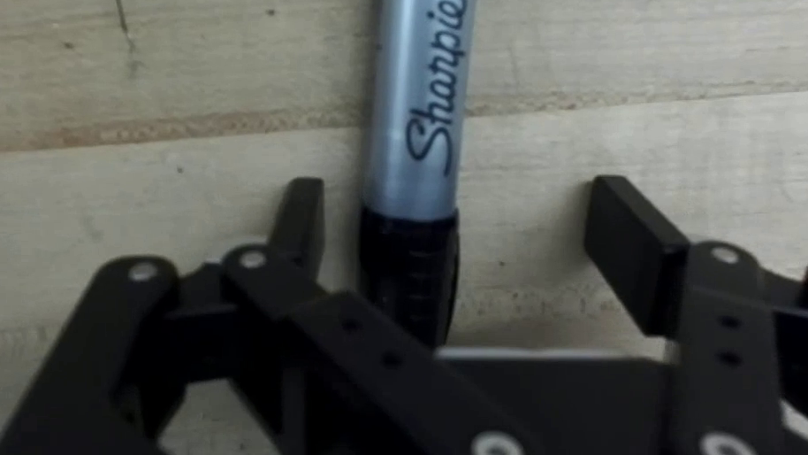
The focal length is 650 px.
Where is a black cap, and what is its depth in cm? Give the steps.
Position in the image: (408, 249)
Endpoints: (360, 275), (456, 280)
Size in pixels = √((456 - 360)² + (280 - 275)²) = 96 px
Real size ≈ 2.2 cm
Depth = focal length × real size / size in pixels = 650 × 2.2 / 96 = 14.9 cm
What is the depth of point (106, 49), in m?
0.152
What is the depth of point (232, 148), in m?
0.158
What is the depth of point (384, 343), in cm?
8.9
